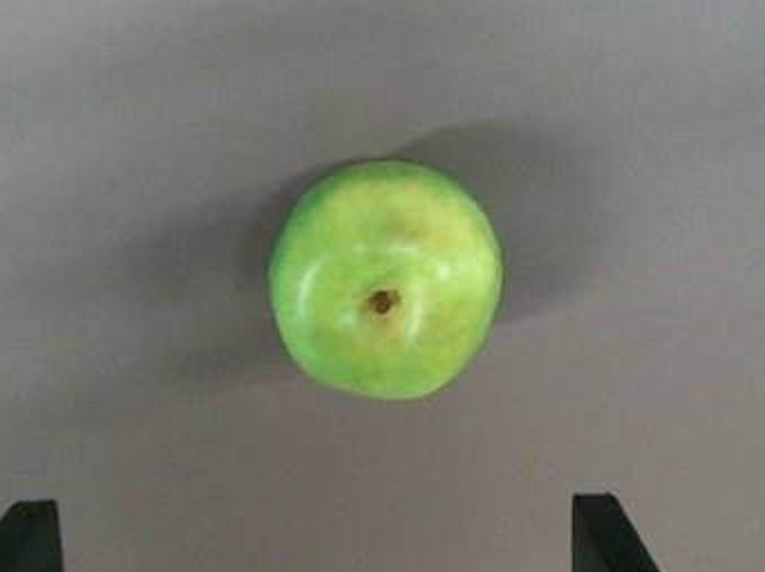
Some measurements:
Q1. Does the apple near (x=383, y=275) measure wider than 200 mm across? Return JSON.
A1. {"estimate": false}

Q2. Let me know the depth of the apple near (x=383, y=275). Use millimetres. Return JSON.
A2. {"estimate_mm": 283}

